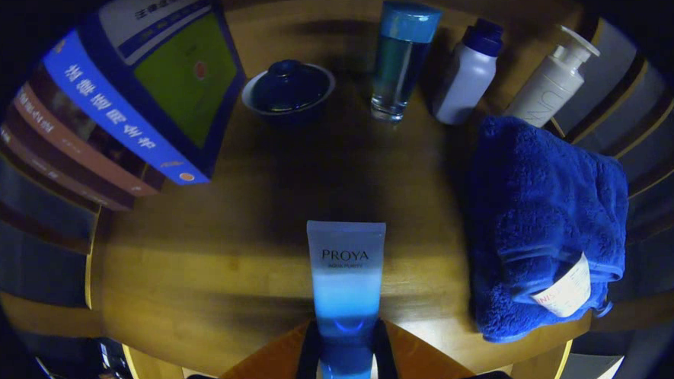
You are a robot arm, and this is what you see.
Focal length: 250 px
[request] Point to a blue tube.
[reply] [345, 286]
[request] distance camera the wooden counter near [222, 266]
Answer in a sentence.
[reply] I'd say 0.165 m.
